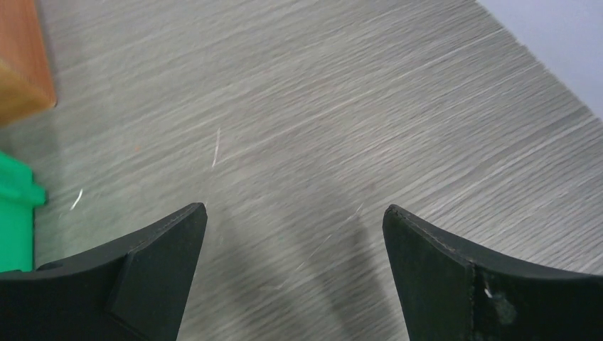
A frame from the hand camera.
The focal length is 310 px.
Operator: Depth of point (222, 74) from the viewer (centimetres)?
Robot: 22.7
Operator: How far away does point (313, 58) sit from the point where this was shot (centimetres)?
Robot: 23.1
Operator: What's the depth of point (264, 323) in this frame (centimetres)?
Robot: 16.3
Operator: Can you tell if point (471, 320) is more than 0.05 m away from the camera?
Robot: Yes.
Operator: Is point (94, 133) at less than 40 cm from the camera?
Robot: Yes.
